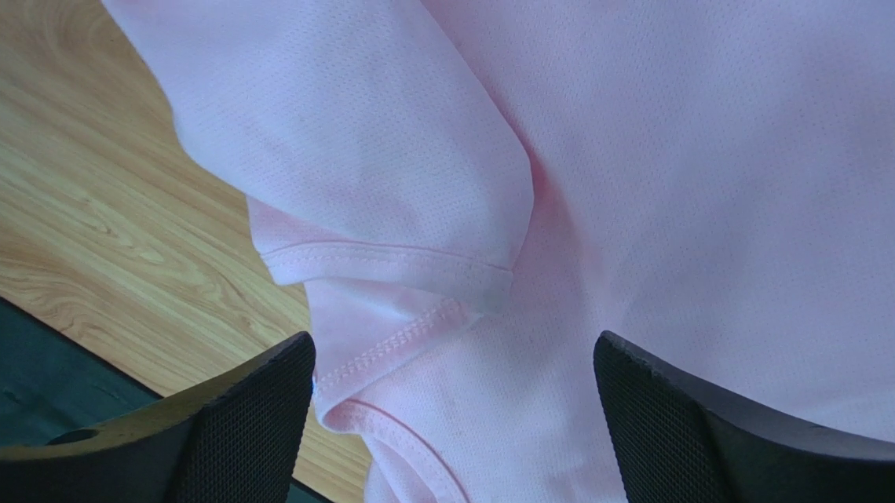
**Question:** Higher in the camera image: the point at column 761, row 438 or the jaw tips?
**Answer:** the jaw tips

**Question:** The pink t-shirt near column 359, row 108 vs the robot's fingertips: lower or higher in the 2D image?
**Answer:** higher

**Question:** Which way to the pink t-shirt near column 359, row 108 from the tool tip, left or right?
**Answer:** left

